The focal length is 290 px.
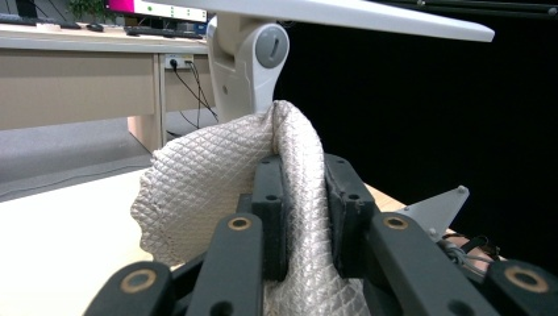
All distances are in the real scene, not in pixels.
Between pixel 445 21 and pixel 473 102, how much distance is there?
101.0 centimetres

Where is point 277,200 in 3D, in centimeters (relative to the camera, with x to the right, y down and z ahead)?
(0.0, 1.1, 7.7)

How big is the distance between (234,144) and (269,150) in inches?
0.57

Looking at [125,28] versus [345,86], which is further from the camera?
[125,28]

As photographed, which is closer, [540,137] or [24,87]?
[540,137]

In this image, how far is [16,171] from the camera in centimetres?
154.6

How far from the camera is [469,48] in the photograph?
96.8 centimetres

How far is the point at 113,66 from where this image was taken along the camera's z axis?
4.710 ft

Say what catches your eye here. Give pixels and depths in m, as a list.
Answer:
- cloth (198, 191): 0.121 m

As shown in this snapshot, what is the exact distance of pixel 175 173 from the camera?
0.118 m

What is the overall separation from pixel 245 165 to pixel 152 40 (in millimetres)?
1655

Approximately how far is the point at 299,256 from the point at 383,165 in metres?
1.281

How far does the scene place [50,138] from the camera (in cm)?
191.6

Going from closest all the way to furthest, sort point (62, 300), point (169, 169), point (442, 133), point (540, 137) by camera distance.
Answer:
point (169, 169), point (62, 300), point (540, 137), point (442, 133)

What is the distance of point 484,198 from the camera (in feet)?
3.349

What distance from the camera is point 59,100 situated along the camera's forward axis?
1350mm

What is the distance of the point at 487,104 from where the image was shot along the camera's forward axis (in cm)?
96.3

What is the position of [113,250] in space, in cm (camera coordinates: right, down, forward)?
(-21.4, 12.0, 36.8)
